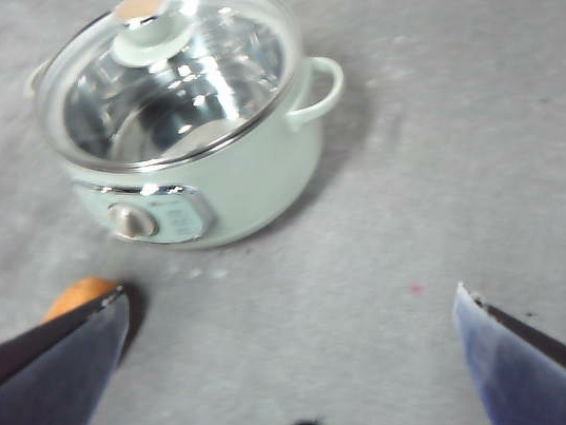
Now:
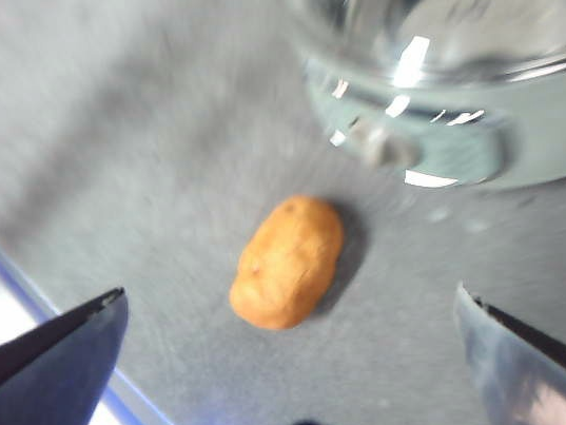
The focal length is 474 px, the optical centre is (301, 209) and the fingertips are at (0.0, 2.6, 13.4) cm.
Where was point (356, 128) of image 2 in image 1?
[110, 211]
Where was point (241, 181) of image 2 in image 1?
[40, 286]
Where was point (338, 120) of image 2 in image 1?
[101, 211]
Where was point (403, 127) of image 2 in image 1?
[138, 202]
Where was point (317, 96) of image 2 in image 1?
[83, 196]
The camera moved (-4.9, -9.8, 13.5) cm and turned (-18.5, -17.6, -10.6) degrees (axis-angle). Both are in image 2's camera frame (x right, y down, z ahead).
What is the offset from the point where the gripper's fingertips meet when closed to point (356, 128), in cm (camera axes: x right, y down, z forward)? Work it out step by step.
Same point in image 1: (110, 211)
Lens distortion: small
Corrected for the turn = (110, 211) rotated by (18.5, 17.6, 10.6) degrees = (276, 36)
Parallax in y = 36 - 128 = -92 px
Pixels from centre = 36 - 209 = -173 px
Depth = (focal length * move down - pixels from centre * move ahead) / parallax = (474 * (-9.8) - (-173) * 13.5) / (-92) = (-4645.2 - (-2335.5)) / (-92) = -2309.7 / (-92) = 25.1 cm
Right of the camera = (x - centre x) * depth / focal length = (356 - 301) * 25.1 / 474 = 2.9 cm
Down from the camera = (y - centre y) * depth / focal length = (128 - 209) * 25.1 / 474 = -4.3 cm
Offset = (right, down, depth) - fingertips = (2.9, -4.3, 25.1) - (0.0, 2.6, 13.4) = (2.9, -6.9, 11.7) cm
If I closed now, would that point be between the fingertips? no
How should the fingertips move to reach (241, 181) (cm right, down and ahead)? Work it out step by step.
Same point in image 1: (40, 286)
Lens distortion: small
Corrected for the turn = (40, 286) rotated by (18.5, 17.6, 10.6) degrees = (210, 99)
Parallax in y = 99 - 181 = -82 px
Pixels from centre = 99 - 209 = -110 px
Depth = (focal length * move down - pixels from centre * move ahead) / parallax = (474 * (-9.8) - (-110) * 13.5) / (-82) = (-4645.2 - (-1485)) / (-82) = -3160.2 / (-82) = 38.5 cm
Right of the camera = (x - centre x) * depth / focal length = (241 - 301) * 38.5 / 474 = -4.9 cm
Down from the camera = (y - centre y) * depth / focal length = (181 - 209) * 38.5 / 474 = -2.3 cm
Offset = (right, down, depth) - fingertips = (-4.9, -2.3, 38.5) - (0.0, 2.6, 13.4) = (-4.9, -4.9, 25.1) cm
If I closed now, would that point be between the fingertips? no
